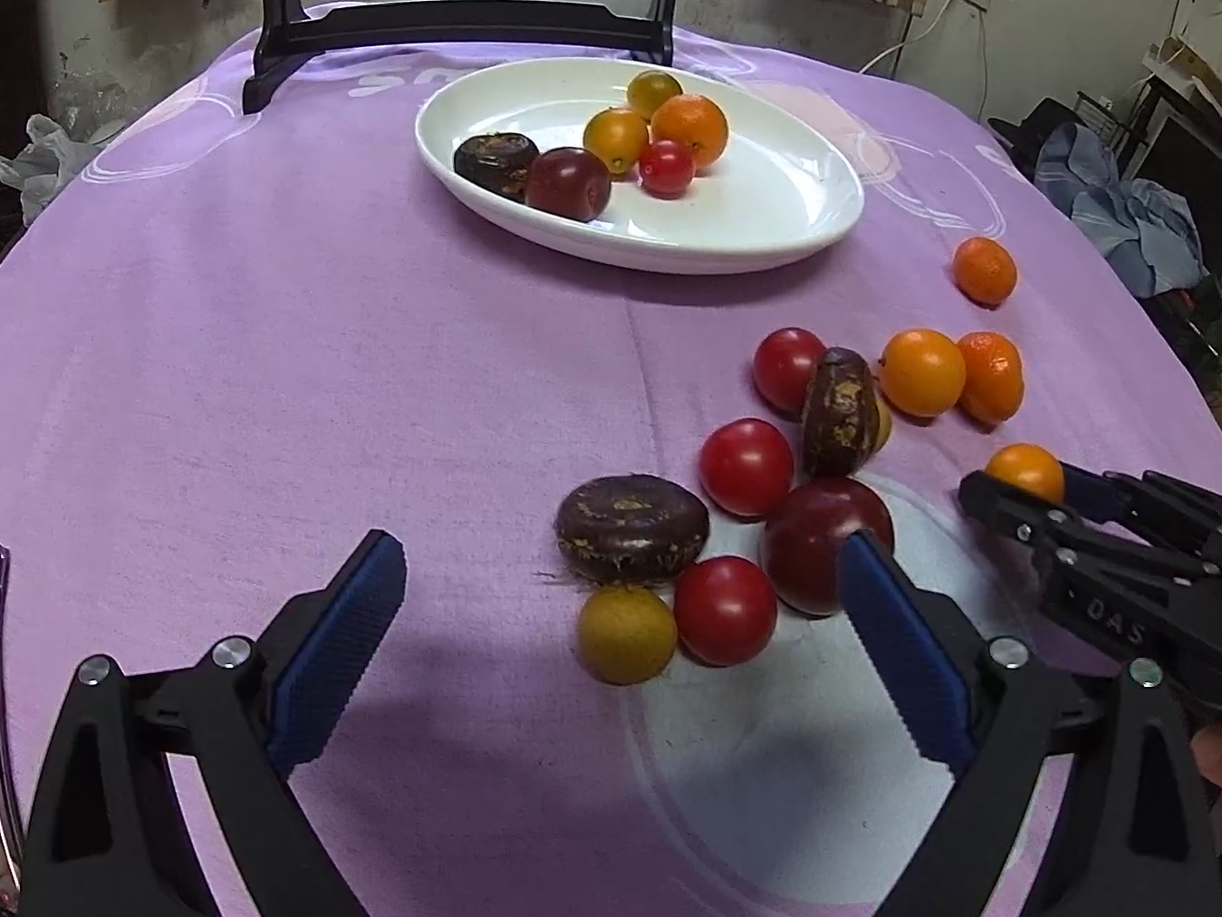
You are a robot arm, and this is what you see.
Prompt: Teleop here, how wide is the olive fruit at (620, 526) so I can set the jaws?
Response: I'd put it at 4.1cm.

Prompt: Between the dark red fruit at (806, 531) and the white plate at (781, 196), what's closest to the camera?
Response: It's the dark red fruit.

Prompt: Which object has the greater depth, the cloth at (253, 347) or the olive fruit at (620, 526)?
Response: The cloth is the farther one.

